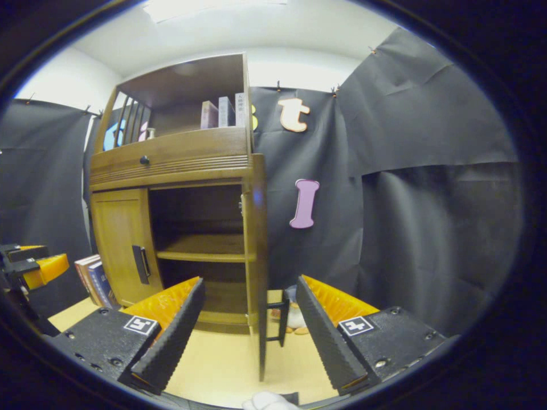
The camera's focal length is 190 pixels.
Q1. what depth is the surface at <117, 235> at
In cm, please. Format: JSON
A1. {"result_cm": 41.5}

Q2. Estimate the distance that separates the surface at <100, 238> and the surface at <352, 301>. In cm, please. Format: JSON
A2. {"result_cm": 72.1}

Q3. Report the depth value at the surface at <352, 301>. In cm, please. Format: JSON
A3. {"result_cm": 9.7}

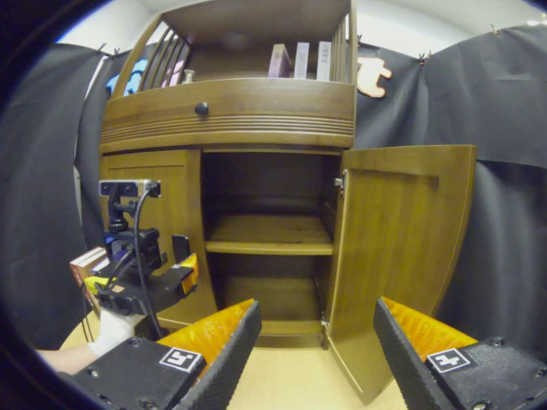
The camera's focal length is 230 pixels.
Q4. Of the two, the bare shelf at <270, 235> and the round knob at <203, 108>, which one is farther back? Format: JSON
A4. {"result": "bare shelf"}

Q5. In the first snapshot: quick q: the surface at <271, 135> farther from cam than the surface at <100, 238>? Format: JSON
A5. {"result": true}

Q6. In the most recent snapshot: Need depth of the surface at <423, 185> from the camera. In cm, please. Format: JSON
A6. {"result_cm": 18.8}

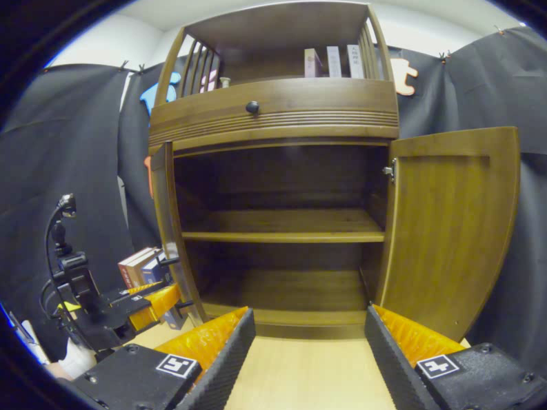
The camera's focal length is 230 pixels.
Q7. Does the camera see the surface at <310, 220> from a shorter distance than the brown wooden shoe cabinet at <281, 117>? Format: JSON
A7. {"result": false}

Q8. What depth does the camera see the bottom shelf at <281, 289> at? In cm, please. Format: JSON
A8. {"result_cm": 70.9}

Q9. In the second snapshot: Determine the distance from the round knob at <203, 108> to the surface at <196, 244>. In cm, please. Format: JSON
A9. {"result_cm": 30.6}

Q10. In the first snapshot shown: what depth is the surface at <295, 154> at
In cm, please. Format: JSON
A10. {"result_cm": 99.7}

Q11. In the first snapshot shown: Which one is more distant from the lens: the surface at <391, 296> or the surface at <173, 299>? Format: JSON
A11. {"result": "surface at <391, 296>"}

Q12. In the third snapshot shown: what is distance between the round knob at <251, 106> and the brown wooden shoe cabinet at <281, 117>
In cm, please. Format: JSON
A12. {"result_cm": 6.5}

